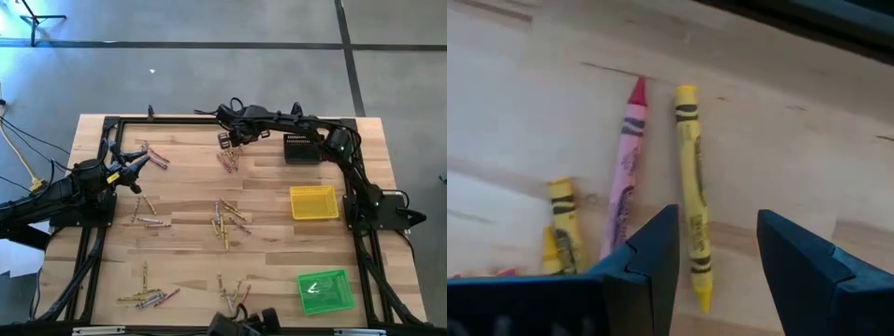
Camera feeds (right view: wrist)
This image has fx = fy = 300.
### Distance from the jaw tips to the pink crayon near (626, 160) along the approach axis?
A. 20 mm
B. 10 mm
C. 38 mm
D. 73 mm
A. 20 mm

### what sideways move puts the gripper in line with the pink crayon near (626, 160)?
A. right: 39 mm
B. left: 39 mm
B. left: 39 mm

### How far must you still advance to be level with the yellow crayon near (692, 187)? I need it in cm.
1.8 cm

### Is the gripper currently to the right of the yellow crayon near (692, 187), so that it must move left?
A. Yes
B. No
A. Yes

